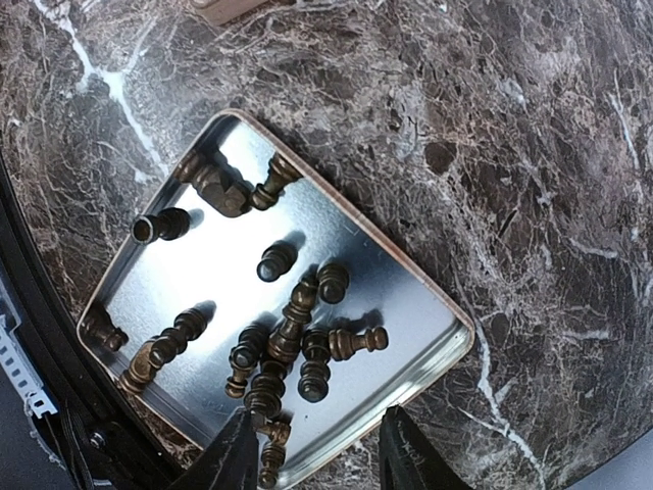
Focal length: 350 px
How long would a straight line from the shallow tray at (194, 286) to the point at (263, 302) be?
0.039 metres

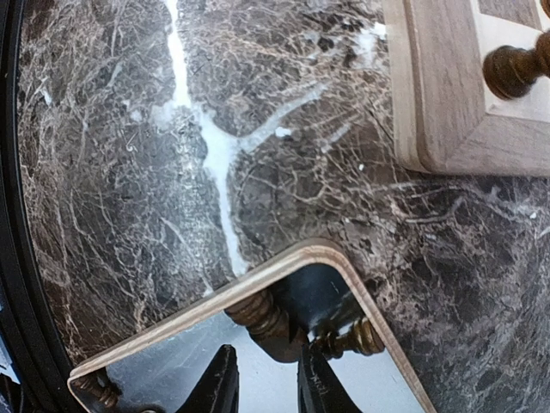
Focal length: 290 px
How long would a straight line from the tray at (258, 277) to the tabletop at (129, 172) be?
0.065 metres

